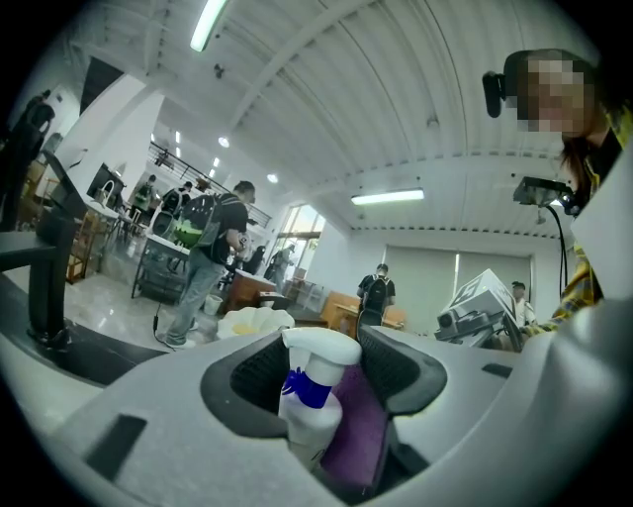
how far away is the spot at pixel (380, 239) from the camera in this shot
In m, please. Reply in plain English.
Roughly 3.96 m.
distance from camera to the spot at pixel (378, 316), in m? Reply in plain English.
Around 1.88 m.
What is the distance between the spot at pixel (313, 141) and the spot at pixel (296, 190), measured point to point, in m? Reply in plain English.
About 1.22 m apart.
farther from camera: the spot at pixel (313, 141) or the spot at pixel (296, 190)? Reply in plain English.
The spot at pixel (296, 190).
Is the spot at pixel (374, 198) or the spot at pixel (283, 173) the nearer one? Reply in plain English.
The spot at pixel (374, 198), it seems.
